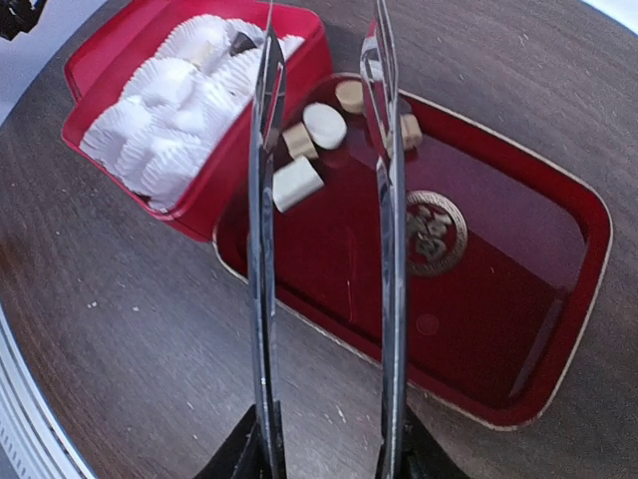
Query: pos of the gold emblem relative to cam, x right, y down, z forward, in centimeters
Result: (7.2, -0.5, 20.9)
